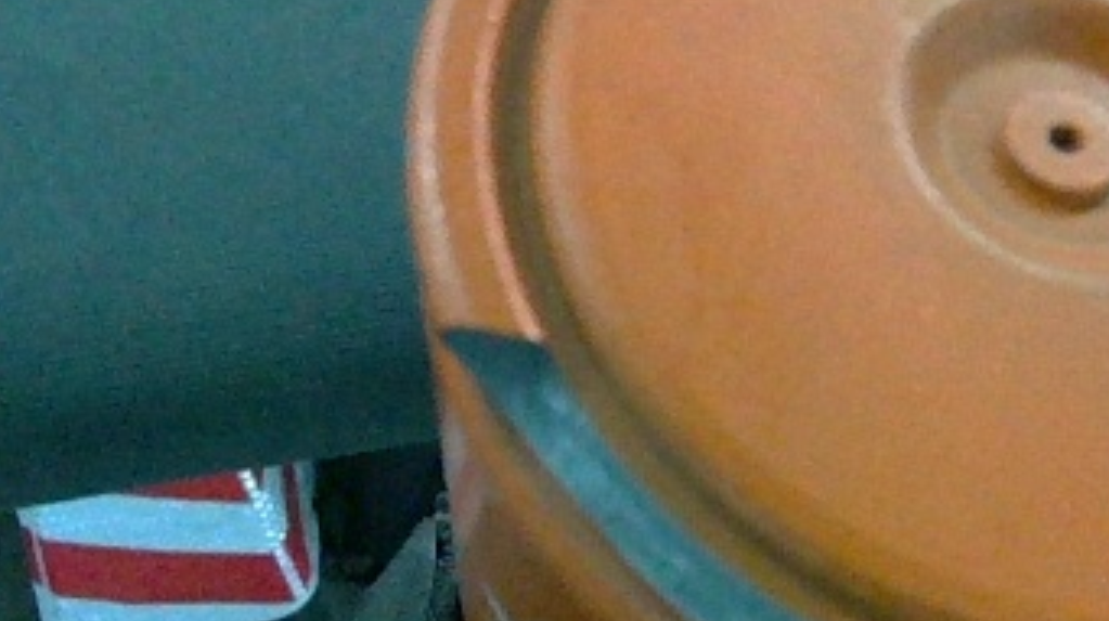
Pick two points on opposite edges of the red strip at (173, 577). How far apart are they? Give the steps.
Actual size ≈ 16.9 cm
Edges: (39, 569), (289, 585)
Size in the image = √((289 − 39)² + (585 − 569)²) = 251 px
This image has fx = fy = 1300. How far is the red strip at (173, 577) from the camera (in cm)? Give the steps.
Depth = focal length × actual size / size in the image = 1300 × 16.9 / 251 = 87.5 cm
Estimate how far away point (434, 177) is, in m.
0.06
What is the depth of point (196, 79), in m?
0.40
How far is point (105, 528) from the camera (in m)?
0.85
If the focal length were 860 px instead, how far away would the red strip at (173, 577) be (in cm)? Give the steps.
Depth = focal length × actual size / size in the image = 860 × 16.9 / 251 = 57.9 cm
